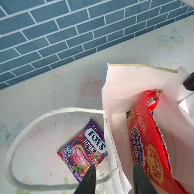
Question: the depth at the surface at (x=48, y=98), in mm? Answer in a sentence.
Answer: The depth is 515 mm.

Question: The surface at (x=47, y=164) — depth, in mm? Answer in a sentence.
Answer: It's 404 mm away.

Question: Give me the range from the camera to the surface at (x=33, y=136). (in mm) Tell me briefly.
Answer: Roughly 457 mm from the viewpoint.

Question: Where along the depth axis is the surface at (x=81, y=78), counting from the camera, in mm? Tell me briefly.
Answer: 522 mm or so.

Question: Tell me the distance from the camera to the surface at (x=4, y=103). (in mm) Tell me briefly.
Answer: Maybe 551 mm.

Question: Who is nearer to the camera, the surface at (x=161, y=155) or the surface at (x=175, y=16)? Tell me briefly.
Answer: the surface at (x=161, y=155)

